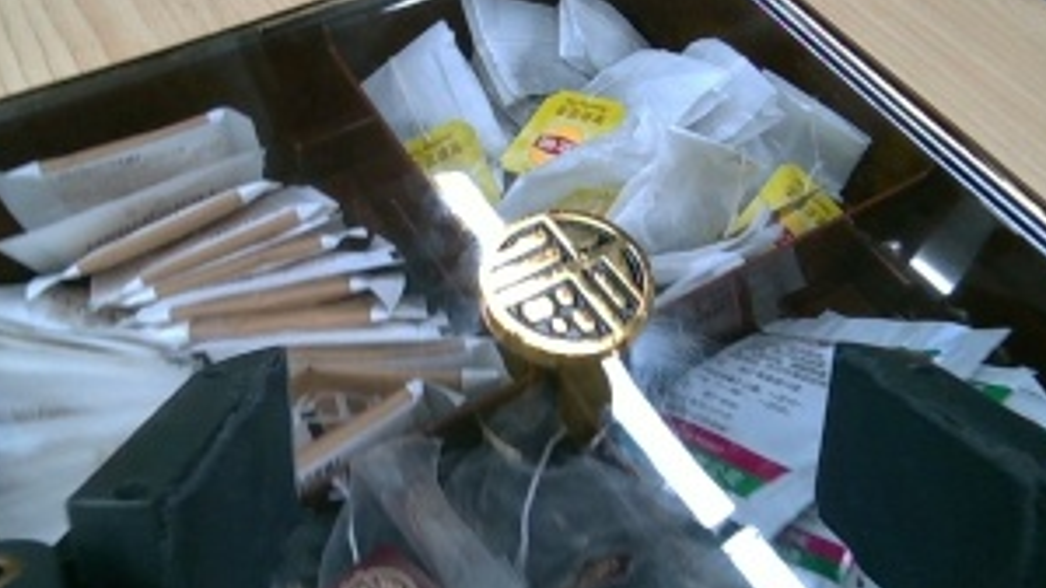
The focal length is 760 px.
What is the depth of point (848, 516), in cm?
8.7
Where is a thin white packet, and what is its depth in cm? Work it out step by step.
Position in the image: (47, 187)
Endpoints: (1, 201), (255, 133)
Size in the image = √((255 - 1)² + (201 - 133)²) = 263 px
Actual size ≈ 6.6 cm
Distance from the camera = focal length × actual size / size in the image = 760 × 6.6 / 263 = 19.1 cm
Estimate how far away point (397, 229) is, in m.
0.215
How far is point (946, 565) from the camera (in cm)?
7.3
